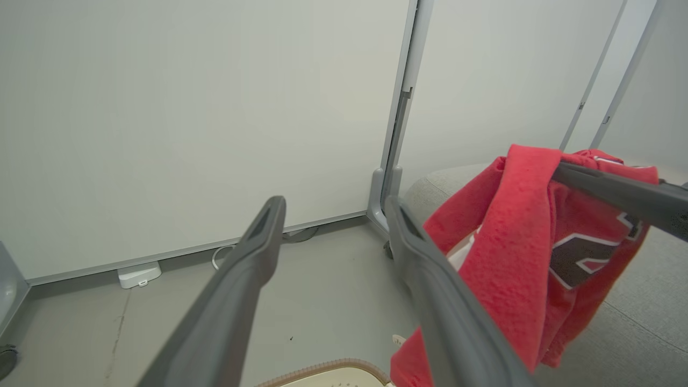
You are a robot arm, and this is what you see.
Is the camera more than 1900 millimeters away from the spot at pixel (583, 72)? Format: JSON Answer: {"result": false}
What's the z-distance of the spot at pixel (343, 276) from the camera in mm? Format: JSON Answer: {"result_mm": 753}
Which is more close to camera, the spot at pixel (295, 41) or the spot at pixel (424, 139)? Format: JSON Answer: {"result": "spot at pixel (295, 41)"}
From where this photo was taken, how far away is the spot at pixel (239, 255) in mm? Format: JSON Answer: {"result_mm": 76}
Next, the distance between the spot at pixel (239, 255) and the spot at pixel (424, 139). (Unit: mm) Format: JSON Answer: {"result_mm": 895}
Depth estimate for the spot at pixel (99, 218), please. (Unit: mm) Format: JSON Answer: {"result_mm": 559}
